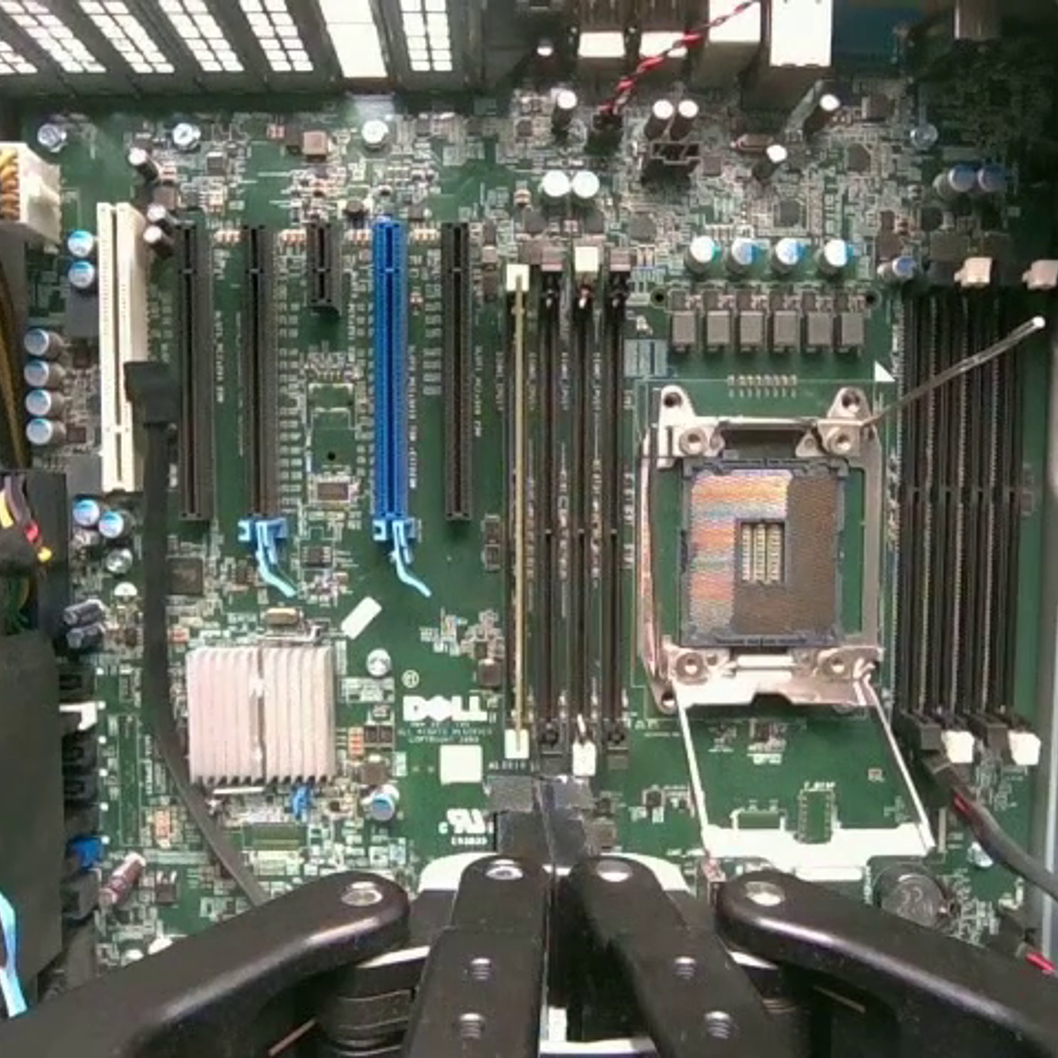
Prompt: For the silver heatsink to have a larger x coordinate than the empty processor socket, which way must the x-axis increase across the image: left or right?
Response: Left.

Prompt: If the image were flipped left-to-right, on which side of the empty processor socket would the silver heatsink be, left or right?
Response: Right.

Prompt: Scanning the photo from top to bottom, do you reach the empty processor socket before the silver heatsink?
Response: Yes.

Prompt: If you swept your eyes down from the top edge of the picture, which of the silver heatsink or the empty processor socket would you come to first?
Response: The empty processor socket.

